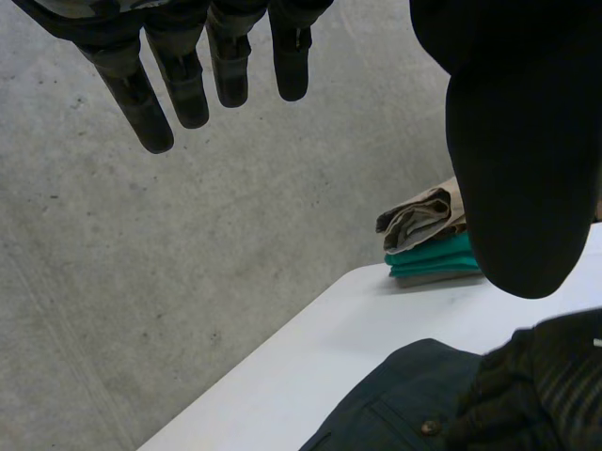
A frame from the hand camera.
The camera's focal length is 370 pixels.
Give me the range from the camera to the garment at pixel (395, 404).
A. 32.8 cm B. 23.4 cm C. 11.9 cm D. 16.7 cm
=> A
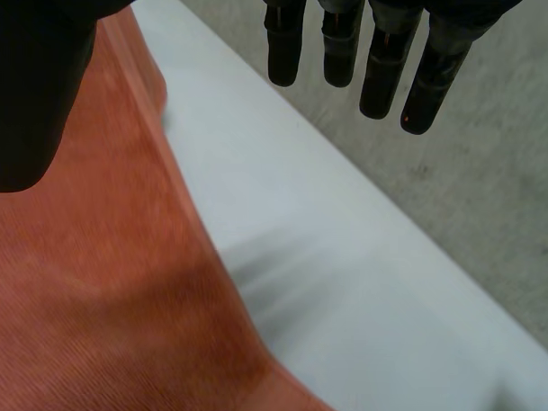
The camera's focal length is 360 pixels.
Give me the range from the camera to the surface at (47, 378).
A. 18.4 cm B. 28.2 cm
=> A
